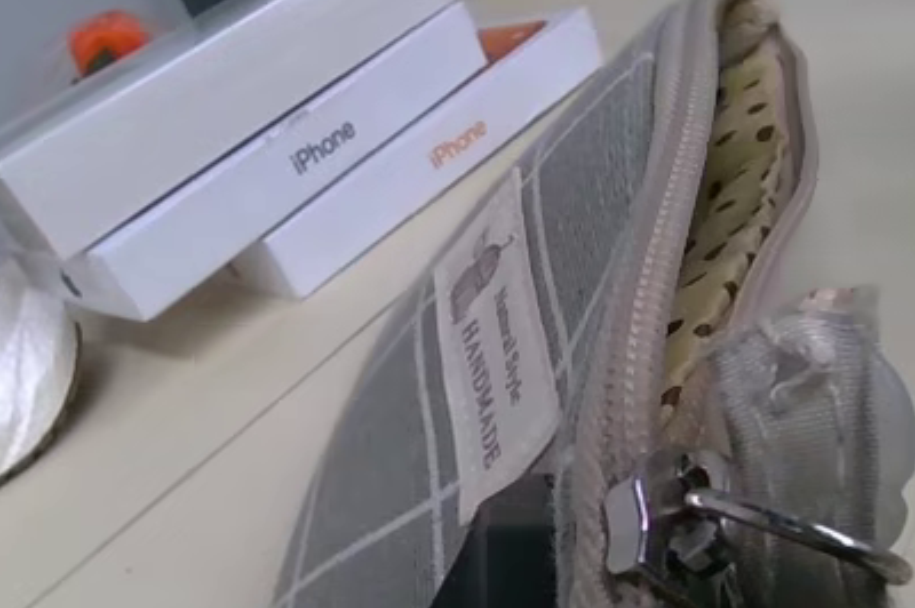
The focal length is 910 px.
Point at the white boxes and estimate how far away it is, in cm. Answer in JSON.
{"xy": [280, 140], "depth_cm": 30.4}
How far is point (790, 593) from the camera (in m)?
0.064
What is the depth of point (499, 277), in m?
0.138
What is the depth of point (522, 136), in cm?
35.6
